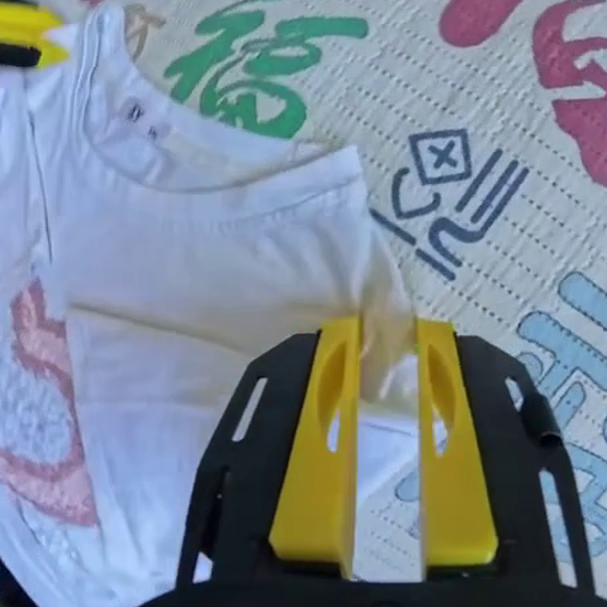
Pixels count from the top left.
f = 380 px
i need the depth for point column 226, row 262 17.6 centimetres
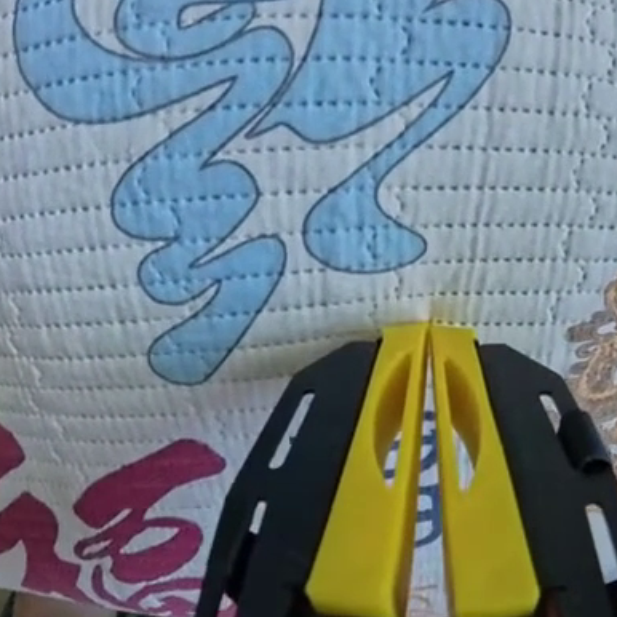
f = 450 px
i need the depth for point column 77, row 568 21.2 centimetres
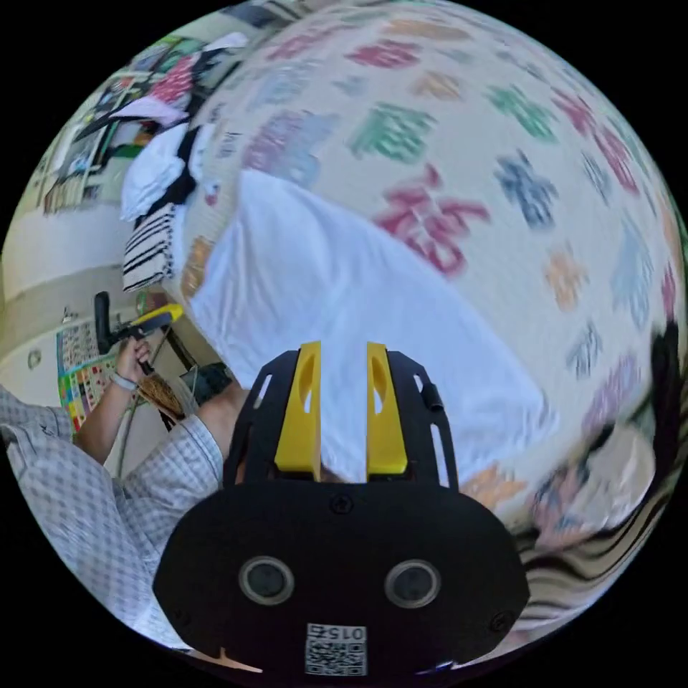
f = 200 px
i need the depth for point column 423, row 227 16.7 centimetres
